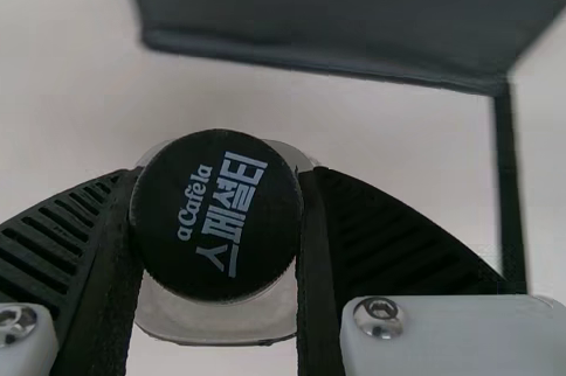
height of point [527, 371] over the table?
10 inches

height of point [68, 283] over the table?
9 inches

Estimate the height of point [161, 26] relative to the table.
1 inch

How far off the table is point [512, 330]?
10 inches

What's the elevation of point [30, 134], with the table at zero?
0 inches

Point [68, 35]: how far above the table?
0 inches

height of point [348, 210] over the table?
9 inches

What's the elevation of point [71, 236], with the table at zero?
9 inches

